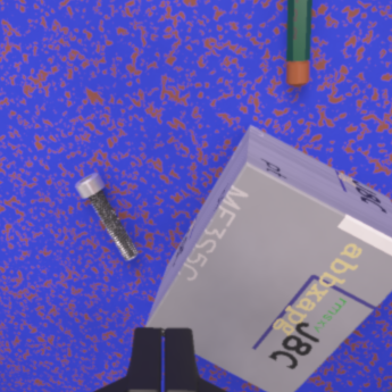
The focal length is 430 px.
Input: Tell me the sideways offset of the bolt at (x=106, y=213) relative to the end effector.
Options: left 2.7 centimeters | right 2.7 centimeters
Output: left 2.7 centimeters
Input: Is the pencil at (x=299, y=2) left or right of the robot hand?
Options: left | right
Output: right
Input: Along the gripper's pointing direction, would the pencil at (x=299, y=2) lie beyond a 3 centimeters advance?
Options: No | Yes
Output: Yes
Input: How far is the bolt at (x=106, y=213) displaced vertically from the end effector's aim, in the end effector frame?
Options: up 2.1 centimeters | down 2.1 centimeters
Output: up 2.1 centimeters
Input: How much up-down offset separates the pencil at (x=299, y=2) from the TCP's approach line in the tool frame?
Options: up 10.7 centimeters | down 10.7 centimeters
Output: up 10.7 centimeters
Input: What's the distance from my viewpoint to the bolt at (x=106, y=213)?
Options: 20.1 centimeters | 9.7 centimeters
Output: 20.1 centimeters
